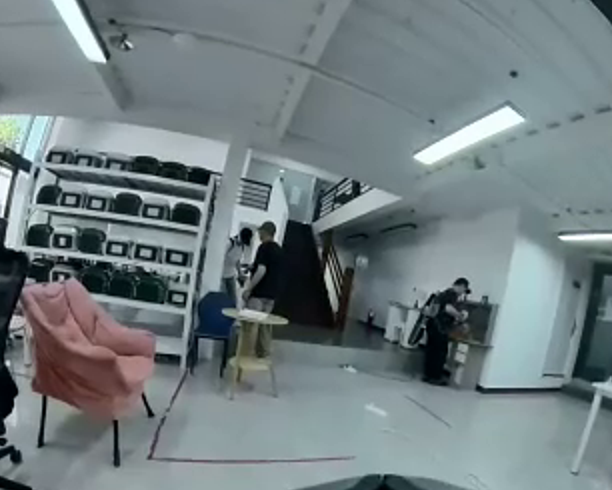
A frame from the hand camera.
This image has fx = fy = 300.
range to the point at [221, 325] (meters): 3.16
foreground pick, the point at [167, 83] vs the point at [547, 337]: point at [167, 83]
the point at [159, 251] range from camera (meters): 3.21
3D dist the point at [547, 337] to the point at [221, 325] (meters): 4.88
the point at [413, 297] camera depth (meters): 5.30
the point at [231, 75] observed depth (meters): 2.96
the point at [155, 451] ↔ the point at [159, 251] distance (meters): 2.13
